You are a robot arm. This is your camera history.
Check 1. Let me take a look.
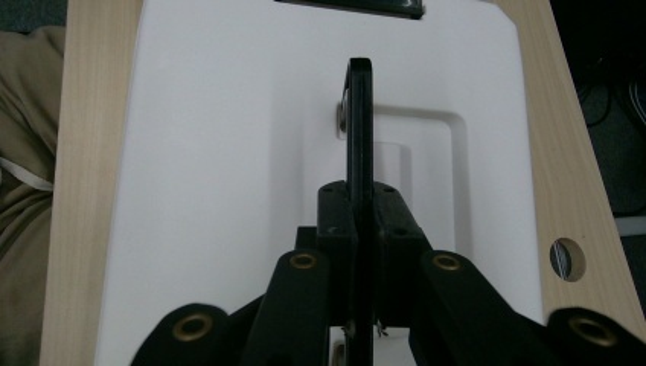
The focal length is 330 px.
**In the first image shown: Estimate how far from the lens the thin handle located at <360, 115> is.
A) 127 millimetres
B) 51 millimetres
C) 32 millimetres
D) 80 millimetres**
D

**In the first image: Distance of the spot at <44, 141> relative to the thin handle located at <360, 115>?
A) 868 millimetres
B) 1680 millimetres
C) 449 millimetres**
C

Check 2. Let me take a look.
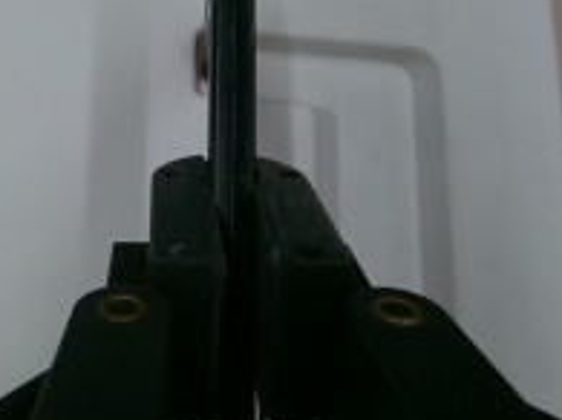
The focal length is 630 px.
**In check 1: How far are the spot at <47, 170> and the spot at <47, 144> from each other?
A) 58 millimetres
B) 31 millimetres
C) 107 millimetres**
B

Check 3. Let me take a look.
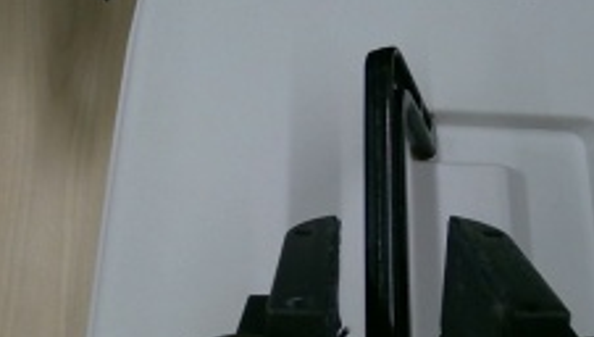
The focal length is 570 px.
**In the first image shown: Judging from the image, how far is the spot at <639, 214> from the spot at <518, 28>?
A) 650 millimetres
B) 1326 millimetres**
B

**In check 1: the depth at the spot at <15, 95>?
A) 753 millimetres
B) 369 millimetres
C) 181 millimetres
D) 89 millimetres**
B

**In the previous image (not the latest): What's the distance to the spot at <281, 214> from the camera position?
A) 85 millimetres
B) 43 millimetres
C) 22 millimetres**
A

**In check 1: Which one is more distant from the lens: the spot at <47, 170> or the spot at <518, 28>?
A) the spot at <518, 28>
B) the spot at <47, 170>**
A

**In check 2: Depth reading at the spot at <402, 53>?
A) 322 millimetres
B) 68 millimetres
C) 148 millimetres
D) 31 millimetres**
C

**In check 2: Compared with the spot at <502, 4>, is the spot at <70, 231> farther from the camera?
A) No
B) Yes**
A

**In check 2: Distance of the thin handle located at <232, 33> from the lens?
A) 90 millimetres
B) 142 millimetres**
A

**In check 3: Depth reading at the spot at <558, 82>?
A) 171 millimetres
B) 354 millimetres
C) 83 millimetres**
A

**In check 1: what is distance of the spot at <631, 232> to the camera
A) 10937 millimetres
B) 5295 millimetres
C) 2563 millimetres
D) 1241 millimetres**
D

